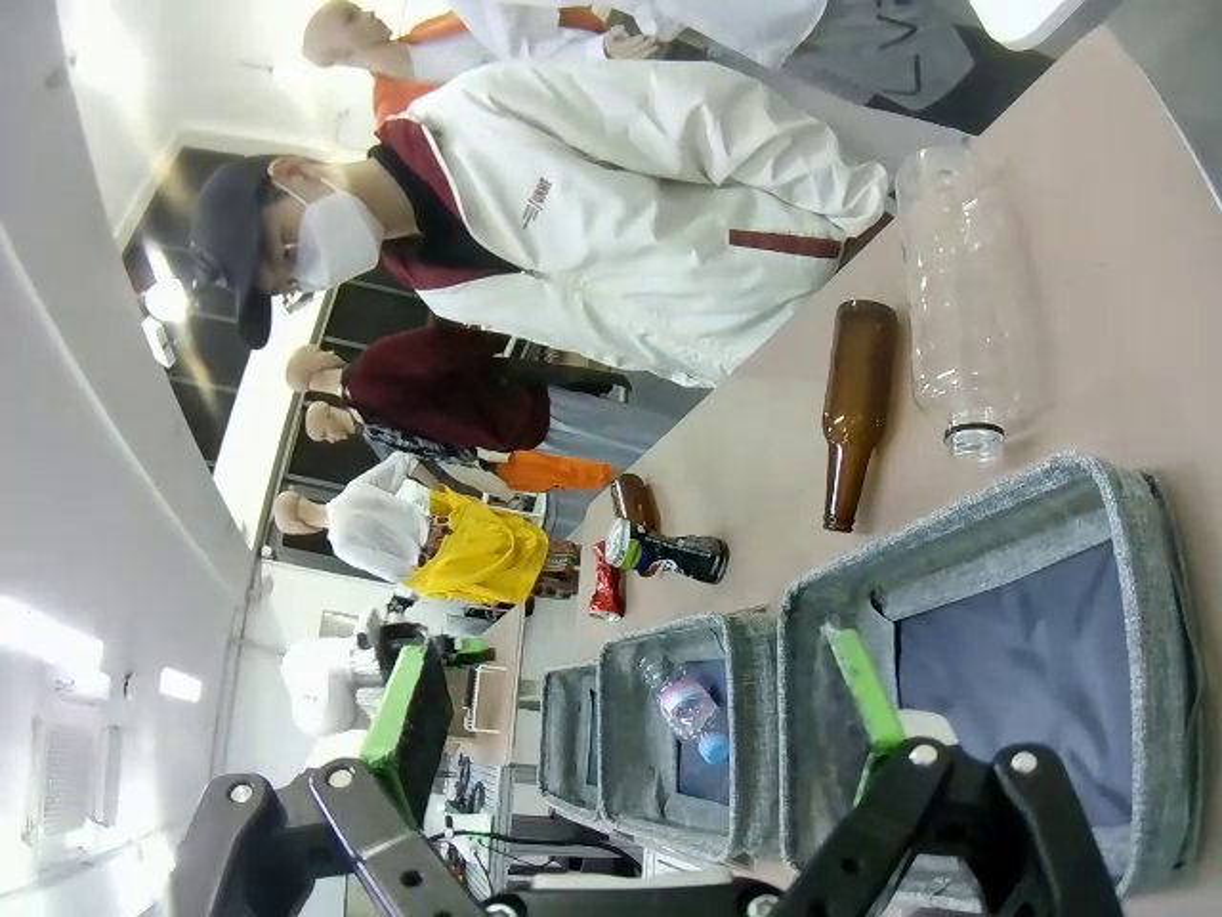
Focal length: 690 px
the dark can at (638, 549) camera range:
75.3 cm.
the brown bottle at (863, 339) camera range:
54.6 cm.
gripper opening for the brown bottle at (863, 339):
5.2 cm.
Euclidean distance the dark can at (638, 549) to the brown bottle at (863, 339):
33.7 cm.
